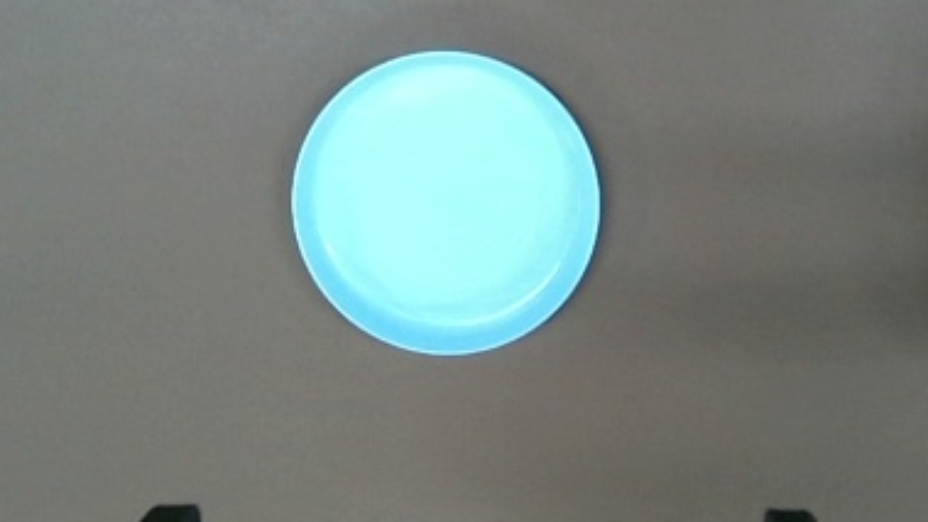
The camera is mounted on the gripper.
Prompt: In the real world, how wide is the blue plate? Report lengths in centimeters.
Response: It's about 18.8 centimeters across.

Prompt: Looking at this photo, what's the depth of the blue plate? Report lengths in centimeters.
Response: It's about 59.1 centimeters away.

